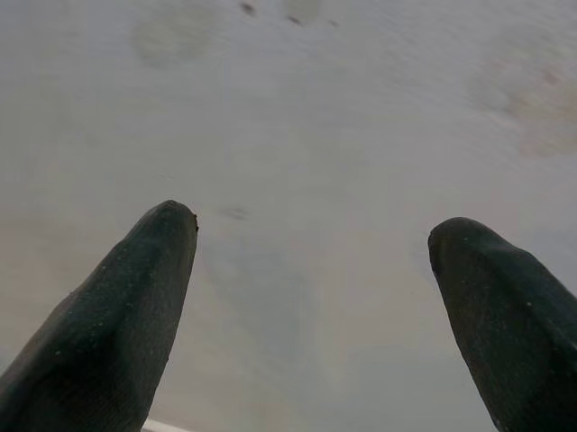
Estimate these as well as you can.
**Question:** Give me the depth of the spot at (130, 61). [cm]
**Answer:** about 30.4 centimetres

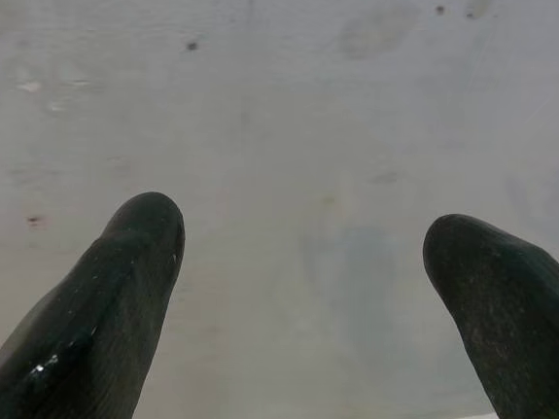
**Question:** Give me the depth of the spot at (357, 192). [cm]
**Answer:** about 47.0 centimetres

